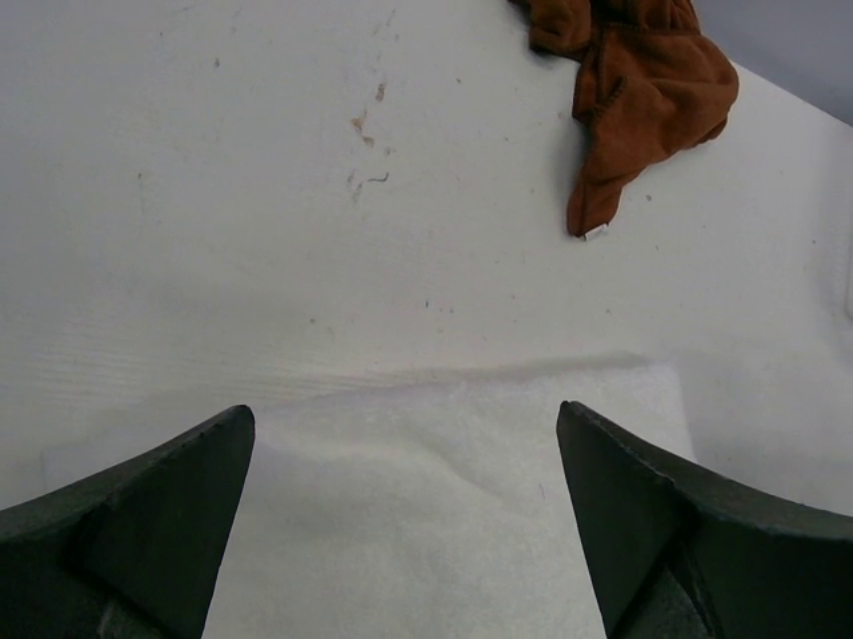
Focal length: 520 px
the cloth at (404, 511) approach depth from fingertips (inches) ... 1.3
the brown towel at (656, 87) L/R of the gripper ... right
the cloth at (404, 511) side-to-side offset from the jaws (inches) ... left 0.3
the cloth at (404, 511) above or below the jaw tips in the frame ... below
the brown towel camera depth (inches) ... 17.3
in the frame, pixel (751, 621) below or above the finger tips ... below
